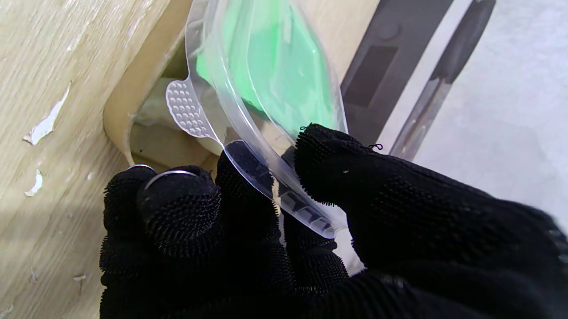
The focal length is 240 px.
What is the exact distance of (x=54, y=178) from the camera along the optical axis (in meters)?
0.144

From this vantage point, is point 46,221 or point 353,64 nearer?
point 46,221

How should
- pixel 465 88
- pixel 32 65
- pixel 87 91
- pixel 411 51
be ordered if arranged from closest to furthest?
pixel 32 65 → pixel 87 91 → pixel 465 88 → pixel 411 51

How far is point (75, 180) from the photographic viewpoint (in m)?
0.153

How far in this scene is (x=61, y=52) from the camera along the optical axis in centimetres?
12.6

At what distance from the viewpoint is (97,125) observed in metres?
0.153

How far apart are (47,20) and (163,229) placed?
0.424ft

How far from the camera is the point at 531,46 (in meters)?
0.335

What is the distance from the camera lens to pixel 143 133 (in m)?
0.179

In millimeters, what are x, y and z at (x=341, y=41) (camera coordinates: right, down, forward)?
(110, -198, 400)

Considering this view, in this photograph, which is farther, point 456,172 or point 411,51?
point 411,51

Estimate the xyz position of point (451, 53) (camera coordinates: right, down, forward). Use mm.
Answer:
(285, -174, 387)

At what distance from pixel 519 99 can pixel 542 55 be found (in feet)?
0.236

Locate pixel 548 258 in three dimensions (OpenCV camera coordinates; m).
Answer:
(0.050, 0.018, 0.043)

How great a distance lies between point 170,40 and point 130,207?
0.360 feet

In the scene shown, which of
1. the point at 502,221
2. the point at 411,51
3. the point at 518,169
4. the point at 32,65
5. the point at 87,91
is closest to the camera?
the point at 502,221

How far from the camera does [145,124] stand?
0.175m

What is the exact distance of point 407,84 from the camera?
0.409 m

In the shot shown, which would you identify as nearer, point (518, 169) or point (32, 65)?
point (32, 65)

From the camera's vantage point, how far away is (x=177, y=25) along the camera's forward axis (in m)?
0.147

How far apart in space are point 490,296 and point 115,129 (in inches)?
6.91

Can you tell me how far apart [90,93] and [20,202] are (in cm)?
7.3
